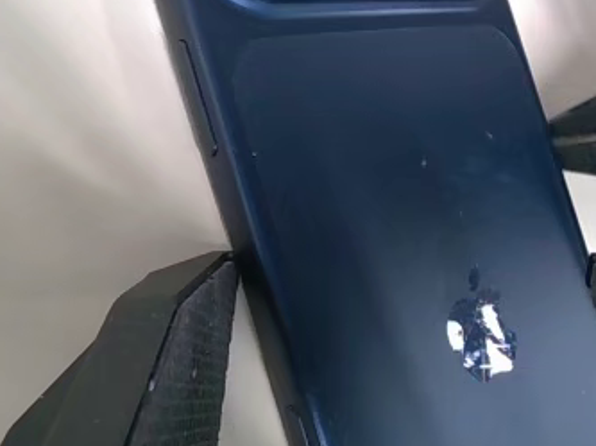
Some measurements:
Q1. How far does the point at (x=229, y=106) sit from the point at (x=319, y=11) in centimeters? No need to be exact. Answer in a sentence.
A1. The point at (x=229, y=106) lies at a distance from the point at (x=319, y=11) of about 3 cm.

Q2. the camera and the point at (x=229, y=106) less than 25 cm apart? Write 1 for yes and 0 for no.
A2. 1

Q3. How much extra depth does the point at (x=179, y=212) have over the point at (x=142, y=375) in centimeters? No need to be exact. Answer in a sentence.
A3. The point at (x=179, y=212) is farther from the camera than the point at (x=142, y=375) by 3 cm.

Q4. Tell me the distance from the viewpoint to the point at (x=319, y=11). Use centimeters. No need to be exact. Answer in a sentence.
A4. The range from the camera to the point at (x=319, y=11) is 12 cm.

